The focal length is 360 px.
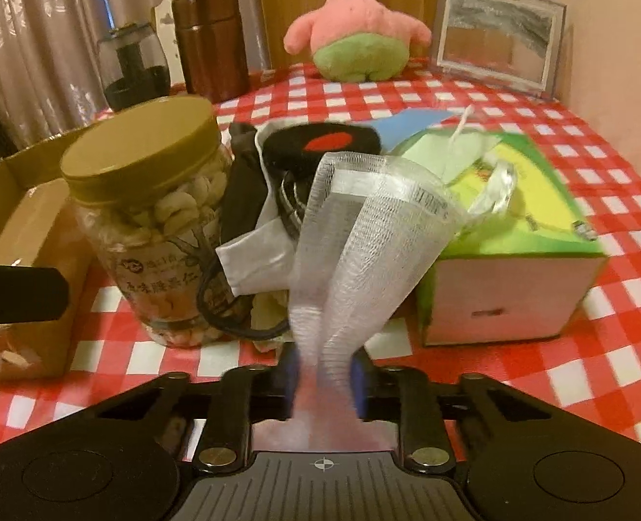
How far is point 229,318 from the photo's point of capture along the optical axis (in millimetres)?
217

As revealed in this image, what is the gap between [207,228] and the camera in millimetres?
184

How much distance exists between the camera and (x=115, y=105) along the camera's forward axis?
528 mm

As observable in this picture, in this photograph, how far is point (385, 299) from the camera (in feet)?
0.388

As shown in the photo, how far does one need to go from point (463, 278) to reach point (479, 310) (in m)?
0.030

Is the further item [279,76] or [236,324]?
[279,76]

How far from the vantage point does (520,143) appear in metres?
0.214

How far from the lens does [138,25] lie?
0.465 meters

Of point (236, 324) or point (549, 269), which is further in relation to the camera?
point (236, 324)

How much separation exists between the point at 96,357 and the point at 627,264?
0.436 metres

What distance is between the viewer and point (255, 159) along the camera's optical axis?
211 mm

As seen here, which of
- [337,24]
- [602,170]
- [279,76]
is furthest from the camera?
[279,76]

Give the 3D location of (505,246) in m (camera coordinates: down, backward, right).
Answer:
(-0.007, -0.149, 0.083)

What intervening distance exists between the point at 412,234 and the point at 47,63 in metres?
2.010

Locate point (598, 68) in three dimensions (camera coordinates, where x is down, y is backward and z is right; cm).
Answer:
(-28.4, -35.8, 40.7)

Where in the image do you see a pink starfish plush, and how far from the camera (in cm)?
(356, 26), 45.8 cm

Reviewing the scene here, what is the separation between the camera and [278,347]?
21.6cm

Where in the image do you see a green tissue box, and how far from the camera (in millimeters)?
[509,240], 150 millimeters

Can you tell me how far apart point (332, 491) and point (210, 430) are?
28mm
